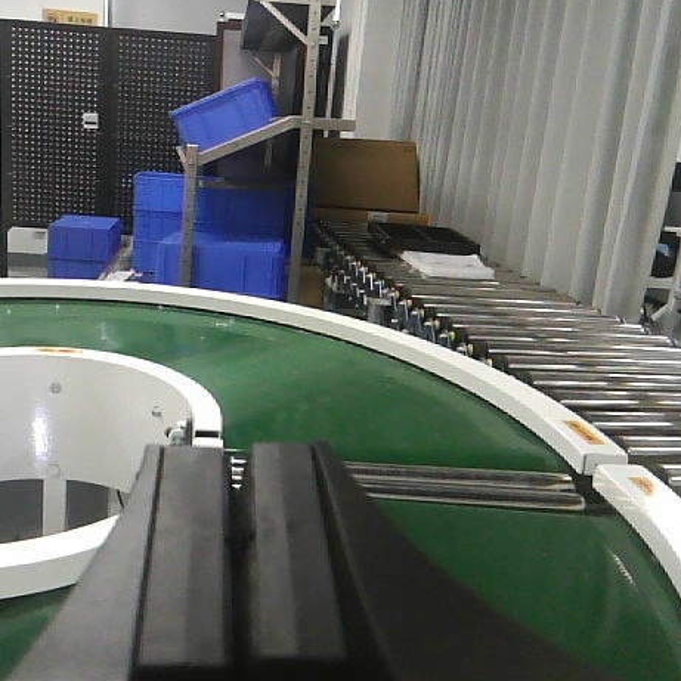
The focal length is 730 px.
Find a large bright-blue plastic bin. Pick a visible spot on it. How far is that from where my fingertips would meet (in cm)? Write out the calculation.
Where the fingertips would meet: pixel (234, 485), depth ~ 12.0 cm
Large bright-blue plastic bin: pixel (241, 108), depth ~ 267.6 cm
Ahead = object depth - fingertip depth = 267.6 - 12.0 = 255.6 cm
Right of the fingertips ~ 2.7 cm
Down from the fingertips ~ -74.4 cm
Total distance = sqrt(ahead**2 + right**2 + down**2) = sqrt(255.6**2 + 2.7**2 + (-74.4)**2) = 266.2 cm
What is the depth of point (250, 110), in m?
2.681
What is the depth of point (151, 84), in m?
4.459
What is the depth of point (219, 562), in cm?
8.4
